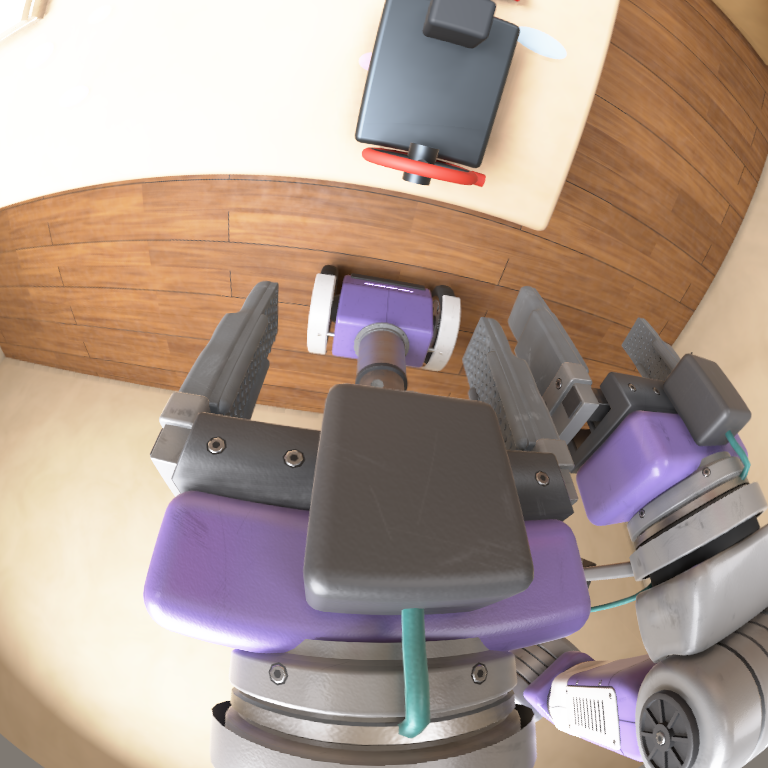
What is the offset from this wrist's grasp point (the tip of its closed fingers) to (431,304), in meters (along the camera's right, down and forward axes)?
(0.180, -0.266, 1.048)

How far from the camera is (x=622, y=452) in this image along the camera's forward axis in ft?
0.335

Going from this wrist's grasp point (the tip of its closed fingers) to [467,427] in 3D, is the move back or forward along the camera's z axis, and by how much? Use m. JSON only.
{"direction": "back", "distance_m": 0.101}

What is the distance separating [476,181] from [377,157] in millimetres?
121

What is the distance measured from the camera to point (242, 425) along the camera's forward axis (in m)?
0.071

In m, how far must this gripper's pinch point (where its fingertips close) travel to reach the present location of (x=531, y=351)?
0.080

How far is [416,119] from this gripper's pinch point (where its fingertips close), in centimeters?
36.5

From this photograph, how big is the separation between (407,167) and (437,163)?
0.078 meters

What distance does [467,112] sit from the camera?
12.75 inches

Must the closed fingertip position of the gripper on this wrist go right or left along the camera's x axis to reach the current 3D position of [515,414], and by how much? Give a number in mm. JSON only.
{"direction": "right", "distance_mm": 48}

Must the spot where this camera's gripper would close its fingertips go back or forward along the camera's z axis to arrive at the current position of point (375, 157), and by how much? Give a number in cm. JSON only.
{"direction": "forward", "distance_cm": 15.0}

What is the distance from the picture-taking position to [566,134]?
388 millimetres

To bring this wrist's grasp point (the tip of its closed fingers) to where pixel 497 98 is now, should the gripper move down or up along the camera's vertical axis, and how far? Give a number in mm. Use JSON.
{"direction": "up", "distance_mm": 347}

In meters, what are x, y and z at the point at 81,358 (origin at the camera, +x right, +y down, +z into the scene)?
(-2.112, -0.178, 1.635)

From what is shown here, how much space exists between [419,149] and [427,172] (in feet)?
0.202

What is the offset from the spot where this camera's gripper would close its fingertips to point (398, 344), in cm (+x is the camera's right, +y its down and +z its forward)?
(5.1, -10.0, 93.1)

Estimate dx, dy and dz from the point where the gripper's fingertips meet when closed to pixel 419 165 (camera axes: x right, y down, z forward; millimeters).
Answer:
(40, -197, 137)

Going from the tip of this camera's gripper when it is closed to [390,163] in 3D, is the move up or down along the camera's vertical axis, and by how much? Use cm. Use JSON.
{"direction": "up", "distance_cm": 20.4}

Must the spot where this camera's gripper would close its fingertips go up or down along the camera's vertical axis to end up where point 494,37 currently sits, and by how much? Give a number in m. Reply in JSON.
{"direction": "up", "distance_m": 0.413}

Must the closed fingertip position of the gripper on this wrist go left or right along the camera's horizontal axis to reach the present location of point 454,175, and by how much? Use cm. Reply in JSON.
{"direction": "right", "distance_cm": 7.9}
